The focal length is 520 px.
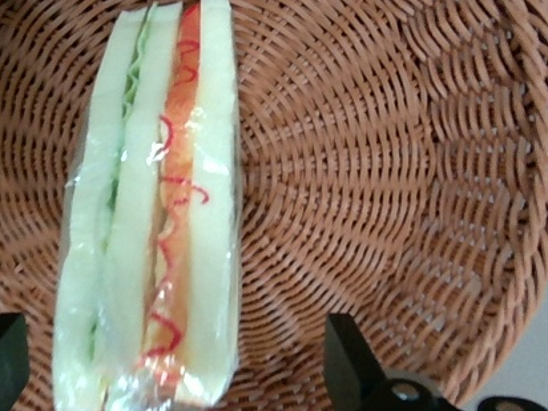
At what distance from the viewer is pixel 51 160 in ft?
0.77

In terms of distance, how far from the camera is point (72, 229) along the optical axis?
0.15 meters

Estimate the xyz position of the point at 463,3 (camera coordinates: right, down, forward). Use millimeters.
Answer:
(73, -78, 200)

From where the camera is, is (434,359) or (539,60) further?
(434,359)

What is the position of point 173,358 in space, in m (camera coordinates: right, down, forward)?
(-0.027, 0.040, 0.136)

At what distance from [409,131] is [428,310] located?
81mm

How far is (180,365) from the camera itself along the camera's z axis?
0.447ft

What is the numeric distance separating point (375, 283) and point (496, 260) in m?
0.06

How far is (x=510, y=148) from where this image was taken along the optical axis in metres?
0.21

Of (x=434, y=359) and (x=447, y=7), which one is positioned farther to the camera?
(x=434, y=359)

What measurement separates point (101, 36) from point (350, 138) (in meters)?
0.12

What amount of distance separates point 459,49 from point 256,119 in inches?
3.50

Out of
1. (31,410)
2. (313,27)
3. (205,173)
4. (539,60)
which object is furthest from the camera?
(31,410)

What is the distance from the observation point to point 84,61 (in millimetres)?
222

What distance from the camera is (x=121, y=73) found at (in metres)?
0.18

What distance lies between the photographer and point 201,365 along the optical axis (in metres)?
0.14

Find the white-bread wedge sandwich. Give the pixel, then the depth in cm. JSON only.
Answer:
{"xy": [153, 282], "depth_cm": 14.4}

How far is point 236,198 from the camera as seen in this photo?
190mm
